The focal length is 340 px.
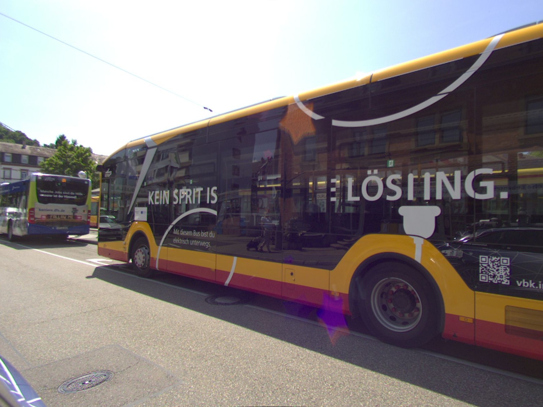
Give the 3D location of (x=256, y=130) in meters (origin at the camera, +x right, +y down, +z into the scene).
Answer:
(-0.24, -1.13, 5.38)

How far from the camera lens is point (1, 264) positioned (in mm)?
9633

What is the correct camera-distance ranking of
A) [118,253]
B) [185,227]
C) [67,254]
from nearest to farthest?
1. [185,227]
2. [118,253]
3. [67,254]

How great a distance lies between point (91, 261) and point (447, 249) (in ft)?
32.5

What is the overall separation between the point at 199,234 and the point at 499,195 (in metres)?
4.72

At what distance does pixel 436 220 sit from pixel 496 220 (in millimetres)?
523

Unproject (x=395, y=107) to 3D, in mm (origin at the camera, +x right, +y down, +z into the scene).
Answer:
(1422, -1070, 3848)

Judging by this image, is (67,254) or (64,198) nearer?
(67,254)

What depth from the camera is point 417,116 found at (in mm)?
3770

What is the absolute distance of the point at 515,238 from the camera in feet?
9.79

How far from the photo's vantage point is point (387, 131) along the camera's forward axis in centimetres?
383

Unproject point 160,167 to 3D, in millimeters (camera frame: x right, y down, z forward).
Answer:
(-2371, -762, 7256)

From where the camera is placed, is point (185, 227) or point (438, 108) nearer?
point (438, 108)

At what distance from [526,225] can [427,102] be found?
147cm

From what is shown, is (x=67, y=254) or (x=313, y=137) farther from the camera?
(x=67, y=254)

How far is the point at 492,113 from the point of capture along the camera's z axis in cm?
333

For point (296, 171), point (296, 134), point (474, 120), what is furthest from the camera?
point (296, 171)

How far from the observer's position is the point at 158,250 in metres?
7.15

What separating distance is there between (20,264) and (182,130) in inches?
261

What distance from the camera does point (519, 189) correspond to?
9.97ft

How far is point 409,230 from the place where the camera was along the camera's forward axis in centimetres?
366

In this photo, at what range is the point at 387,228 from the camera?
12.7 feet

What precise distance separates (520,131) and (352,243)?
2.84 metres
